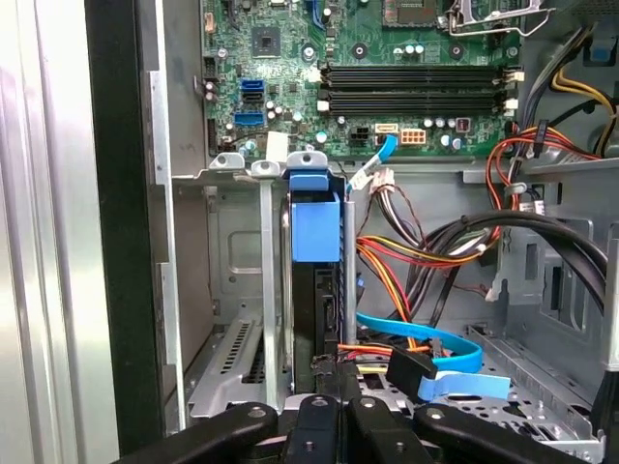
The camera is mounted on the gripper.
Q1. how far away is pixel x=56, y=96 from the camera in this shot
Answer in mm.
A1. Roughly 310 millimeters.

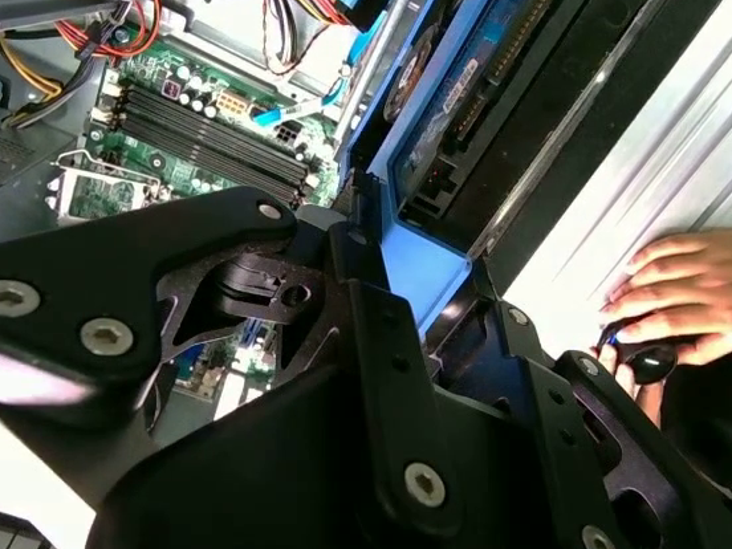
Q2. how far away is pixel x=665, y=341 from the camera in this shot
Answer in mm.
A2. Roughly 432 millimeters.

